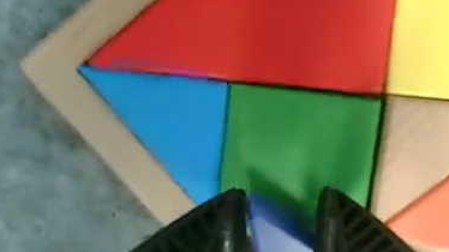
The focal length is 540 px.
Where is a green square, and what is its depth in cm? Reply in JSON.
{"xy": [295, 143], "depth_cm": 12.9}
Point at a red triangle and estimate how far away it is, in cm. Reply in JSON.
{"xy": [287, 5], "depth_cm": 12.2}
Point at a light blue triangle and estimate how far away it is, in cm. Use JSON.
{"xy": [173, 113], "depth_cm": 12.9}
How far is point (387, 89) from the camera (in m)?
0.13
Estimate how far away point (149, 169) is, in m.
0.13
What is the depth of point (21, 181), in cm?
13.8
